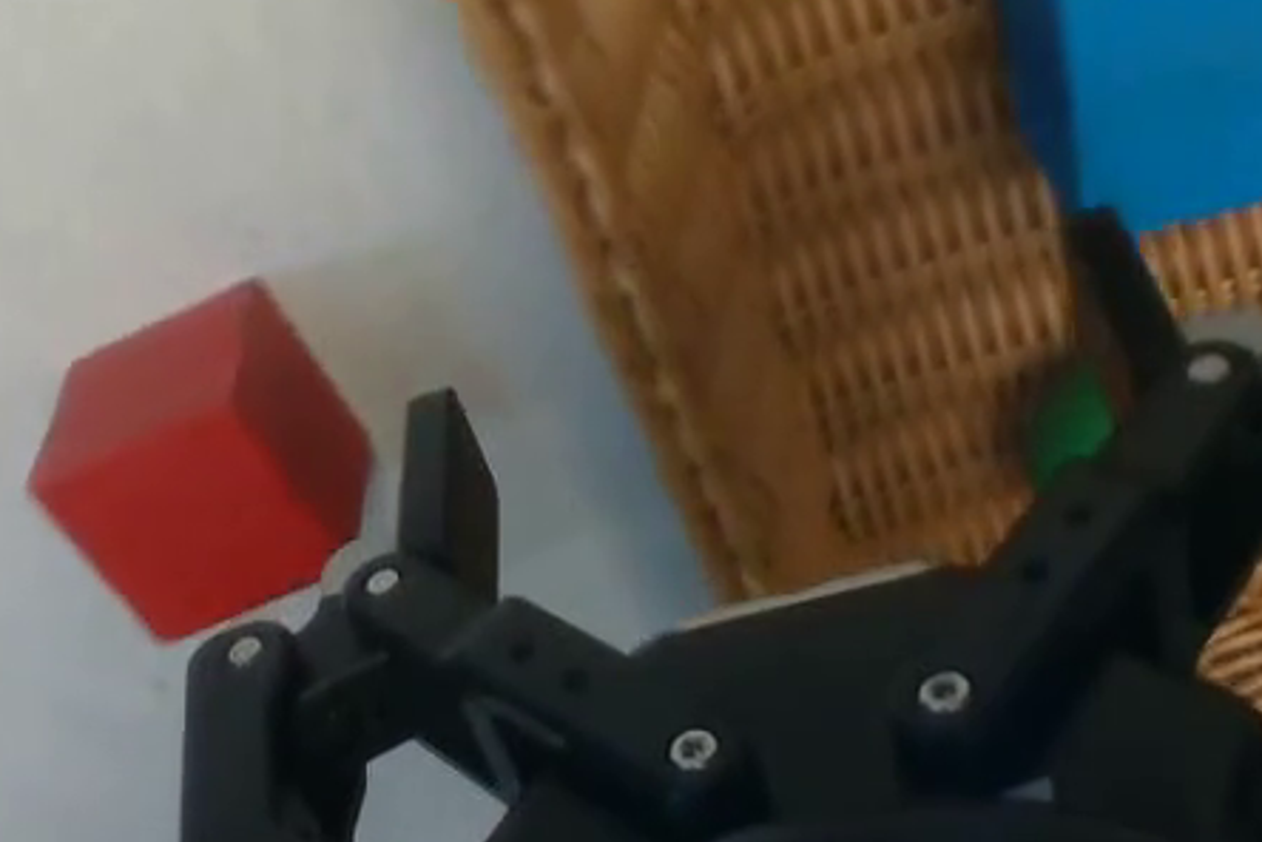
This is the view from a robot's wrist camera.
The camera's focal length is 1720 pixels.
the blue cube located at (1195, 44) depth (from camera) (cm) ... 27.3
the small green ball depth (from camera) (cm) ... 35.3
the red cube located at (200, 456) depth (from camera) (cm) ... 34.1
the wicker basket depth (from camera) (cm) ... 36.2
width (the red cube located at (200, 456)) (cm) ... 6.6
